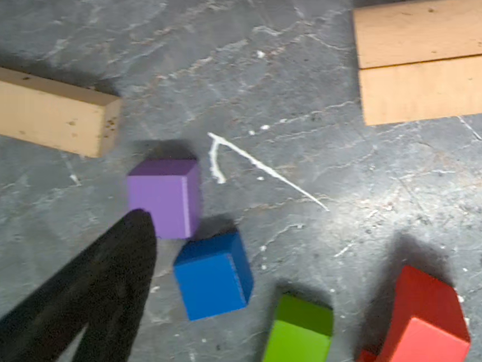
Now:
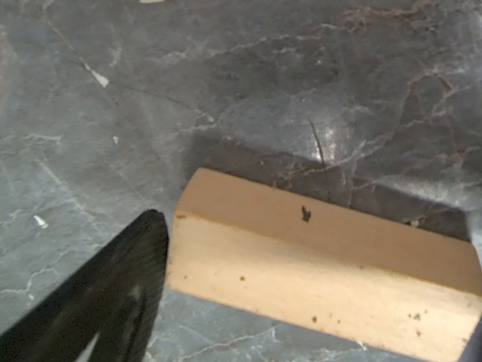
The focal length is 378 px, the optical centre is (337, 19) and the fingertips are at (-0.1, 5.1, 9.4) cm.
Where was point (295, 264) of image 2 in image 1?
[10, 96]
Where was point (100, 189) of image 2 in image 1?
out of view
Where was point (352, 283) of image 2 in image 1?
[38, 105]
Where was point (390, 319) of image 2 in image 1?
[59, 127]
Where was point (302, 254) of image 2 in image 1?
[13, 89]
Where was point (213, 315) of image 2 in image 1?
out of view
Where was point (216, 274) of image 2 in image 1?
out of view
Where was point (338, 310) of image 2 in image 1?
[34, 125]
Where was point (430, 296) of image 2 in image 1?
[76, 108]
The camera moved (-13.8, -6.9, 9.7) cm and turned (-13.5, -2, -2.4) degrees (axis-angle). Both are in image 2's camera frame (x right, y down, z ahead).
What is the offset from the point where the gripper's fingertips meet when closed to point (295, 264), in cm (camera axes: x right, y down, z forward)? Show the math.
Same point in image 1: (10, 96)
Lens distortion: small
Without the rotation = (10, 96) rotated by (13.5, 2, 2.4) degrees = (36, -8)
Parallax in y = -8 - 264 = -272 px
Pixels from centre = -8 - 19 = -27 px
Depth = (focal length × move down - pixels from centre × move ahead) / parallax = (378 × (-6.9) - (-27) × 9.7) / (-272) = (-2608.2 - (-261.9)) / (-272) = -2346.3 / (-272) = 8.6 cm
Right of the camera ≈ -1.0 cm
Down from the camera ≈ 5.2 cm
Offset = (right, down, depth) - fingertips = (-1.0, 5.2, 8.6) - (-0.1, 5.1, 9.4) = (-0.9, 0.1, -0.8) cm
Would the fingertips close on that exact spot? yes
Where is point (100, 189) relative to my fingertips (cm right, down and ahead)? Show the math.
Same point in image 1: out of view, so can't triangulate
Estimated depth ≈ 10.5 cm
Right of the camera ≈ -6.6 cm
Down from the camera ≈ 4.4 cm
Offset = (right, down, depth) - fingertips = (-6.6, 4.4, 10.5) - (-0.1, 5.1, 9.4) = (-6.5, -0.7, 1.1) cm
Would the fingertips close on that exact spot? no
